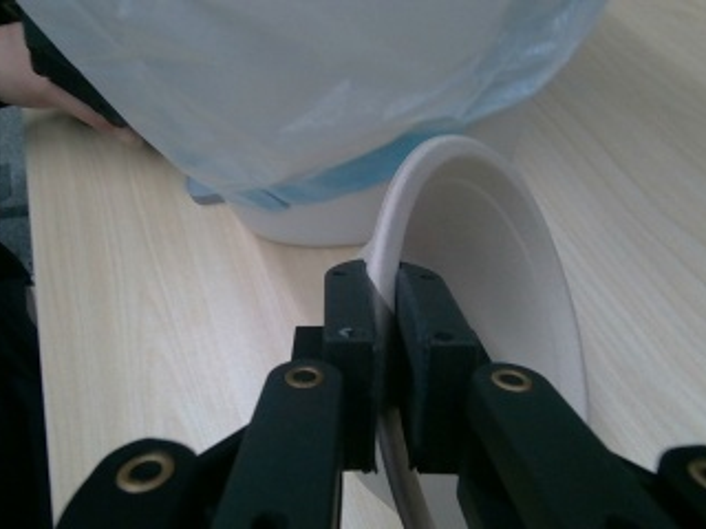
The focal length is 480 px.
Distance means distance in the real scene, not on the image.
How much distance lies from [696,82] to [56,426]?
44.5 centimetres

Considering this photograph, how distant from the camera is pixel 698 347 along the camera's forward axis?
0.239 metres

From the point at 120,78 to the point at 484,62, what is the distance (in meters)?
0.124

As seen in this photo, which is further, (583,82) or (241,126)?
(583,82)

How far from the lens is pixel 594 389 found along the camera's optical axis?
23.5 cm

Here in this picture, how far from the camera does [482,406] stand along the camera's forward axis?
0.220ft

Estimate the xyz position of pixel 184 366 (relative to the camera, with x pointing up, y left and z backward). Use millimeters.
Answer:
(-57, 94, -263)

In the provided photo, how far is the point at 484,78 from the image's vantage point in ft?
0.543

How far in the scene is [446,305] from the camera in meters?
0.088

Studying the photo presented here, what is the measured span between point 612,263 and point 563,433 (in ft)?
0.778

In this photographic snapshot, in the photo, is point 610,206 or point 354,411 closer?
point 354,411

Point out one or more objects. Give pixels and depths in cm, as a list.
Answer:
- white paper plate (493, 254): 20.4 cm

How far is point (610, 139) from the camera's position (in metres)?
0.307

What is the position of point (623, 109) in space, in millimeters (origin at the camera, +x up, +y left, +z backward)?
(101, -175, -319)

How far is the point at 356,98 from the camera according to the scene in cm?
16.5

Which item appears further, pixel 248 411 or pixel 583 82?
pixel 583 82

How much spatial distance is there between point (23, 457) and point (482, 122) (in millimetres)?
352

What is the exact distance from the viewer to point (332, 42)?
141mm
